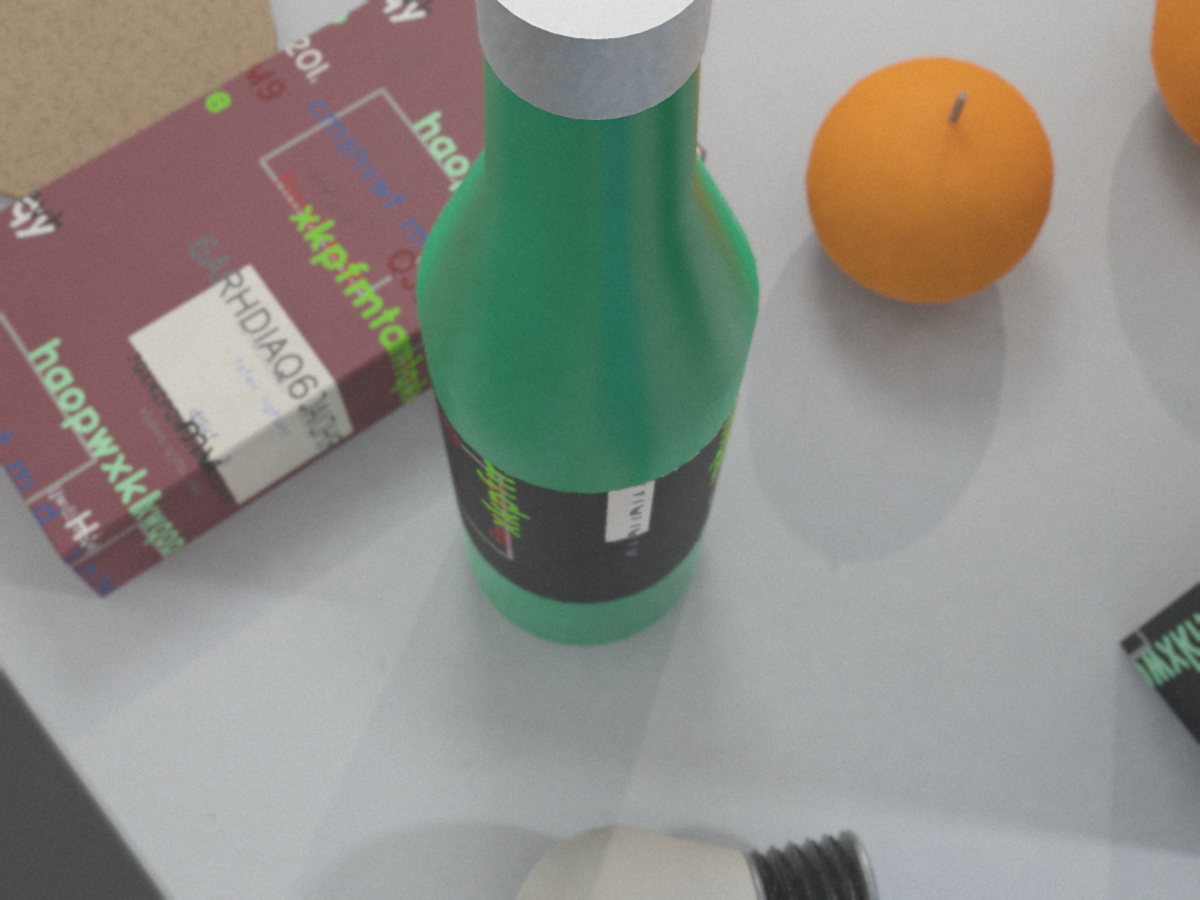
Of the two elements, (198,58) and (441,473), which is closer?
(441,473)

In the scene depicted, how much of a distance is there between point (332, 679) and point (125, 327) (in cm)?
10.0

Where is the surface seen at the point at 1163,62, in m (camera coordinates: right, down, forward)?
(0.150, -0.103, 0.419)

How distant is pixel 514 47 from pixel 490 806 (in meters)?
0.232

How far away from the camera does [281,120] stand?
405mm

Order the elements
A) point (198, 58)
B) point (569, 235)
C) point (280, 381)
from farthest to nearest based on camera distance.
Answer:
point (198, 58) → point (280, 381) → point (569, 235)

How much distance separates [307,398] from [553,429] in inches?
5.19

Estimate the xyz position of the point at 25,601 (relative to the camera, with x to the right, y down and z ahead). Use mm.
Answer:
(-144, 38, 395)

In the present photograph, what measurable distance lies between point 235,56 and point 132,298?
0.098 meters

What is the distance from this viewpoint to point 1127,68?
457 mm

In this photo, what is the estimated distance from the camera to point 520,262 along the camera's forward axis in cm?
23.7

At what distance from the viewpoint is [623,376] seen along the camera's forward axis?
9.94 inches

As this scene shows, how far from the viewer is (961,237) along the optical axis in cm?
38.4

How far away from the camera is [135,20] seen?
45.3 cm

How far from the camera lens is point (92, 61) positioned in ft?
1.470

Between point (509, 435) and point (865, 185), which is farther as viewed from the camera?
point (865, 185)

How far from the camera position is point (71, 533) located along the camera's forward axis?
0.365 m
